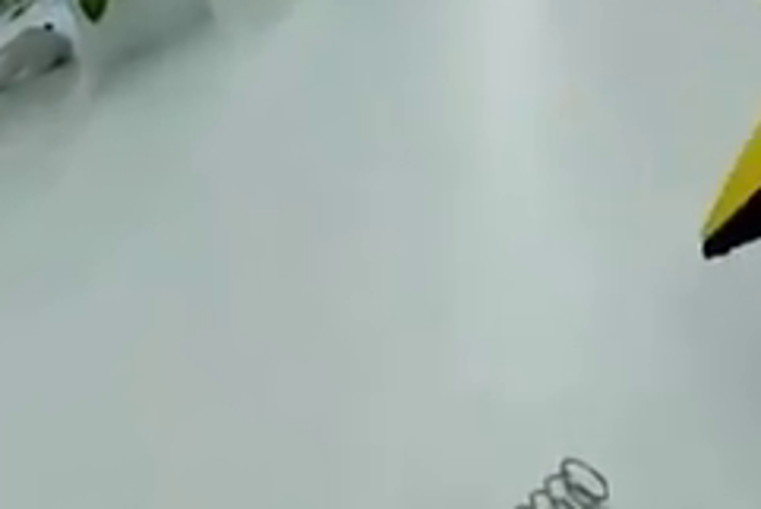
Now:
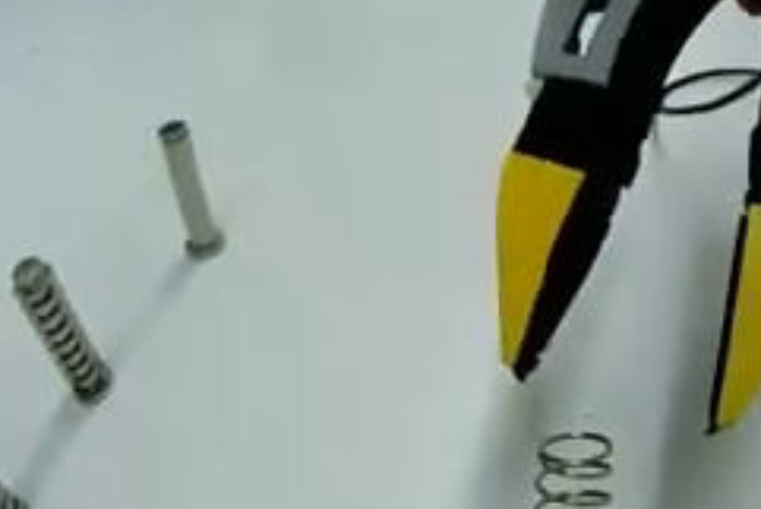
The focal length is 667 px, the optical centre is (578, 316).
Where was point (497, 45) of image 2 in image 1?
[490, 222]
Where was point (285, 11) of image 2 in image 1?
[159, 247]
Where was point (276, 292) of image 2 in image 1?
out of view
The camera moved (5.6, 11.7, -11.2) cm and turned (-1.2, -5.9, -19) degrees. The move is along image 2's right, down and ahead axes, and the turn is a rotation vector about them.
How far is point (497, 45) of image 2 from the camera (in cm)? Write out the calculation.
Same point in image 1: (490, 222)
Lens distortion: too large to triangulate
Estimated depth ≈ 38.5 cm
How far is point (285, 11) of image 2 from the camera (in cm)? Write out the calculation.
Same point in image 1: (159, 247)
Lens distortion: too large to triangulate
Estimated depth ≈ 39.9 cm
